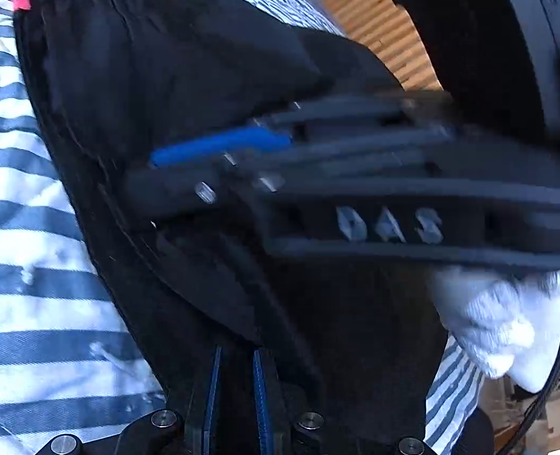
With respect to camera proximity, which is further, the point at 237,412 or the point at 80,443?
the point at 237,412

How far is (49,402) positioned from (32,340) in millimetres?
22

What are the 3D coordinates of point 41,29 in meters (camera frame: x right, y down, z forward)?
(-0.111, -0.104, 0.110)

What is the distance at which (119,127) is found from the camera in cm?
12.6

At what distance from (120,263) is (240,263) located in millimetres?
51

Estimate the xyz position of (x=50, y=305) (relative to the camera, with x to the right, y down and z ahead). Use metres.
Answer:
(-0.081, 0.026, 0.094)

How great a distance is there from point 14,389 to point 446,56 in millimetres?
170

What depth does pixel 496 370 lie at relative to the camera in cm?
11.6

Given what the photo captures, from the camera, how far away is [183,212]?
10.8 centimetres

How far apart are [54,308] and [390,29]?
131.8 cm

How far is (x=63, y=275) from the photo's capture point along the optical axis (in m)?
0.102

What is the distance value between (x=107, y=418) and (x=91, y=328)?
3.5cm

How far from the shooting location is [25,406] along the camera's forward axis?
0.072 m

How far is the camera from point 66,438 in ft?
0.175

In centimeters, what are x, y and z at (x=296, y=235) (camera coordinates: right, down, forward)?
(0.4, 0.2, 7.9)

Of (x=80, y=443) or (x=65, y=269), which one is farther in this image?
(x=65, y=269)

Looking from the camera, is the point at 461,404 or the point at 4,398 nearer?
the point at 4,398

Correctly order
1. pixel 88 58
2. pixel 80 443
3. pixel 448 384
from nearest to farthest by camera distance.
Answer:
pixel 80 443 < pixel 88 58 < pixel 448 384

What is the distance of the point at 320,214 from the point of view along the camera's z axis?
3.00 inches

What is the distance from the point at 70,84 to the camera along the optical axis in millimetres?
114

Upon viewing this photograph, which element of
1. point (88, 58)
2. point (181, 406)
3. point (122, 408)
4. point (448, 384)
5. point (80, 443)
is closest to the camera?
point (80, 443)

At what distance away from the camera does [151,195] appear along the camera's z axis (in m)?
0.109
